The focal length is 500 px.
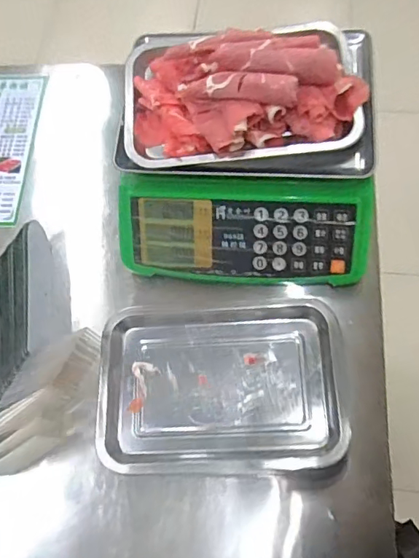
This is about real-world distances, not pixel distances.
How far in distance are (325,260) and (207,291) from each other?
0.17 metres

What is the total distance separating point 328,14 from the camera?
213.8 cm

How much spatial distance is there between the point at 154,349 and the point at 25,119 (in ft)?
1.54

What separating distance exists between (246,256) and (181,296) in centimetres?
11.8

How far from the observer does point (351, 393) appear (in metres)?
0.63

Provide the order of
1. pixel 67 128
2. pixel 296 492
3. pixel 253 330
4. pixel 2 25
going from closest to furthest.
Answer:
1. pixel 296 492
2. pixel 253 330
3. pixel 67 128
4. pixel 2 25

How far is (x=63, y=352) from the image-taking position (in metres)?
0.63

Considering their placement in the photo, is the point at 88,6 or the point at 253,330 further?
the point at 88,6

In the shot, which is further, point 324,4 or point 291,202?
point 324,4

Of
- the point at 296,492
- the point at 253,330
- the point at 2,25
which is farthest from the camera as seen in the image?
the point at 2,25

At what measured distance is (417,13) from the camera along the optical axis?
81.69 inches

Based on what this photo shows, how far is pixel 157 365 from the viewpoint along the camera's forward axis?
0.66 m

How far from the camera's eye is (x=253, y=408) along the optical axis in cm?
63.1

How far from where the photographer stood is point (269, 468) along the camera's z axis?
23.92 inches

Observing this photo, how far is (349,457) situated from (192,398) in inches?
8.06

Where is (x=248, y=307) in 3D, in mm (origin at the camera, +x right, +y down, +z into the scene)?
(56, 41, 710)

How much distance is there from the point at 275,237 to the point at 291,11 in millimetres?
1848

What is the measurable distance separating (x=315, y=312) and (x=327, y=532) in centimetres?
25.9

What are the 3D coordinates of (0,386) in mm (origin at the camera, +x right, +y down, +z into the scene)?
(-252, 129, 614)

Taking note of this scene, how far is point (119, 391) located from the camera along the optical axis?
0.65m

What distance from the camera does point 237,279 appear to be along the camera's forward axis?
69.5 cm

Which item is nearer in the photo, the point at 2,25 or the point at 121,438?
the point at 121,438

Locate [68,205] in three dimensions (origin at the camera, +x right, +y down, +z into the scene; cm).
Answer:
(-32.3, -16.8, 114.6)
